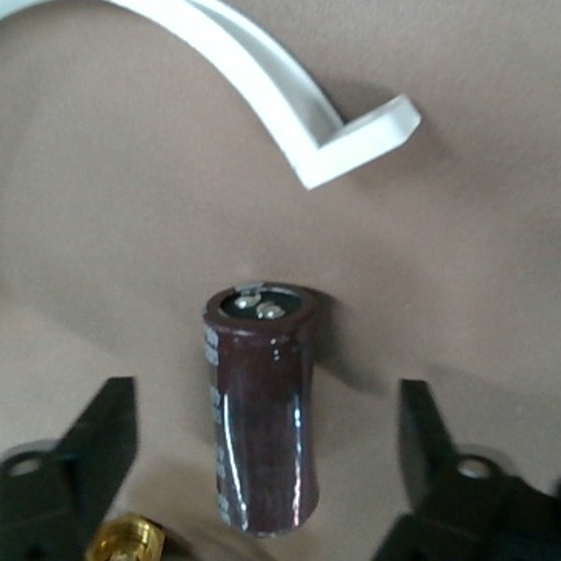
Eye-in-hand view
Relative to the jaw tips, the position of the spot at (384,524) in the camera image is lower.
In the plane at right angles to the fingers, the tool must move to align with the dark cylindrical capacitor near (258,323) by 0.1 cm to the left and 3.3 cm up.
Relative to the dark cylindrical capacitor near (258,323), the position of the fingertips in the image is lower.
